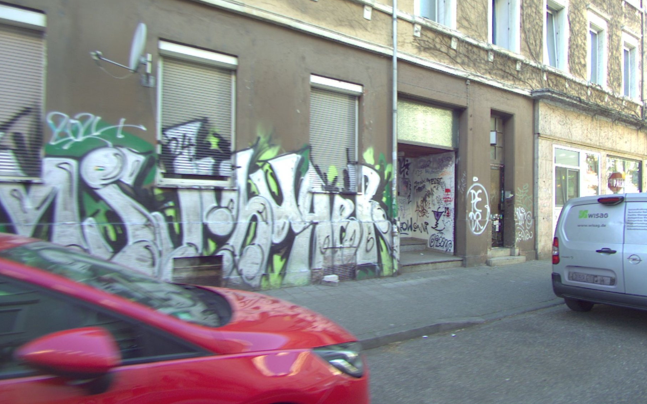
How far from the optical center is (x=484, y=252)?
864 centimetres

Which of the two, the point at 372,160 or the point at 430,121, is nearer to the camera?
the point at 372,160

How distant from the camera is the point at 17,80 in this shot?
15.0 ft

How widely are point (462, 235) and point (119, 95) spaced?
7.40 m

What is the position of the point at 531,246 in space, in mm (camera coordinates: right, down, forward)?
(5829, 1198, 9694)

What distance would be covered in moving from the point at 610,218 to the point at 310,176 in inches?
182

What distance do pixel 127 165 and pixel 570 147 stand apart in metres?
11.8

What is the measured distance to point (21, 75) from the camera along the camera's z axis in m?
4.61

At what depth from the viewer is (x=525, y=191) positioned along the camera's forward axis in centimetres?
961

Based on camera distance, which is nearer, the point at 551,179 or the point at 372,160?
the point at 372,160

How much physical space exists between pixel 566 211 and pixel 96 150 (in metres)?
6.88

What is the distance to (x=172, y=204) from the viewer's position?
17.2 feet

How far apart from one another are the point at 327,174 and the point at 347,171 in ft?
1.46

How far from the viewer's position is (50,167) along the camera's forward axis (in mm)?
4582

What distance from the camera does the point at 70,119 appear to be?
466 cm

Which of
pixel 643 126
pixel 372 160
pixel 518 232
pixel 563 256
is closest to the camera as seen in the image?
pixel 563 256

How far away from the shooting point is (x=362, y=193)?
6.90 metres

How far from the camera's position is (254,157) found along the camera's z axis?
19.3 feet

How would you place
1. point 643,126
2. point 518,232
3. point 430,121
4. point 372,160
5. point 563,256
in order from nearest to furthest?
point 563,256 < point 372,160 < point 430,121 < point 518,232 < point 643,126

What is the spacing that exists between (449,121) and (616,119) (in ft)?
25.7

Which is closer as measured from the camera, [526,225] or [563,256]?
[563,256]

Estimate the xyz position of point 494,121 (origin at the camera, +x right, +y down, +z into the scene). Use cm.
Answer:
(486, -221, 984)

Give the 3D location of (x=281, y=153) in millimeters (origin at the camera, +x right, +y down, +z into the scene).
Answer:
(-725, -814, 6133)
